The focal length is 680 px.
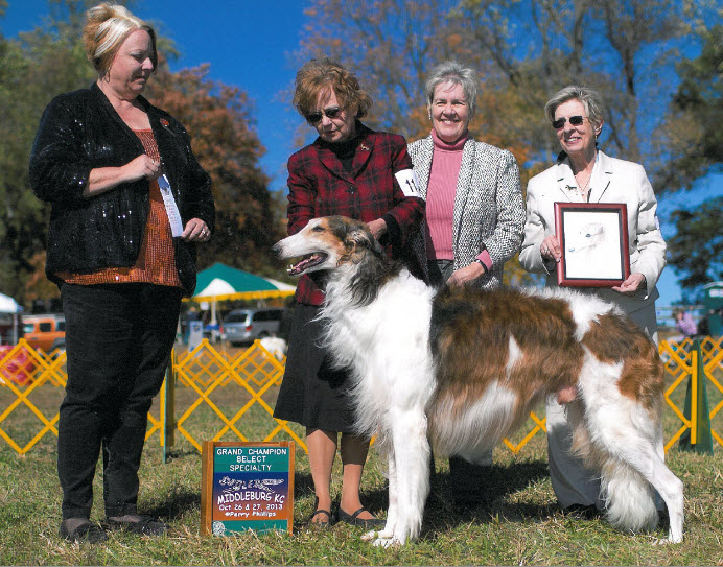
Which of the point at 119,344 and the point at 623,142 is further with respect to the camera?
the point at 623,142

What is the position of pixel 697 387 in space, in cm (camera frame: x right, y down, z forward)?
(349, 108, 707)

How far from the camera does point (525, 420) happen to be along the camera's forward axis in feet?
12.9

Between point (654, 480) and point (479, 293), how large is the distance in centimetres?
137

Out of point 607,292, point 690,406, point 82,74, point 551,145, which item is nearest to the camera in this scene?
point 607,292

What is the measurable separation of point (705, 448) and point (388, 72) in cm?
1741

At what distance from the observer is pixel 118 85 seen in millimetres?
3602

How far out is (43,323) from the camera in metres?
25.0

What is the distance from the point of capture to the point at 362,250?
139 inches

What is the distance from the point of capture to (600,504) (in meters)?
4.23

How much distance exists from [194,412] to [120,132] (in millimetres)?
7062

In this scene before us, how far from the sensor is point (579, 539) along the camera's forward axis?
3.81 meters

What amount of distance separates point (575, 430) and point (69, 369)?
2826 mm

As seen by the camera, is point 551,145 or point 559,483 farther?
point 551,145

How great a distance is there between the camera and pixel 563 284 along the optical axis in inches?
159

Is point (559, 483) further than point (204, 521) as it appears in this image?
Yes

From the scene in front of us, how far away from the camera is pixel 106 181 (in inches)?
135

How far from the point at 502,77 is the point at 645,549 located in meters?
20.2

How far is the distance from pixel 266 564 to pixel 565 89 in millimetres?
3241

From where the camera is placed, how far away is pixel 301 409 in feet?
13.3

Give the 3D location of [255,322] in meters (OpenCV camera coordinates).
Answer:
(-5.08, 1.85, 32.62)

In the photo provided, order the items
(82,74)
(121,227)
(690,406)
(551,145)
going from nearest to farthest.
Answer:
(121,227) → (690,406) → (551,145) → (82,74)

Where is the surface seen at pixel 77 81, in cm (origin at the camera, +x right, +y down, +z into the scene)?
(-1119, -795, 2688)
